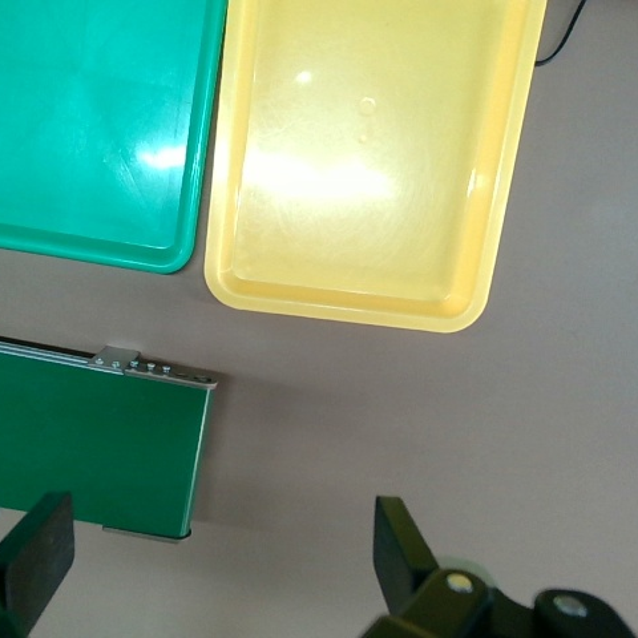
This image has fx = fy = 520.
Input: Would a small pan to the right move the green tray at pixel (68, 106) closer to the edge of the picture?
Output: yes
Input: Poking the green tray at pixel (68, 106) so it moves toward the image's vertical centre line: left or right side?
Output: left
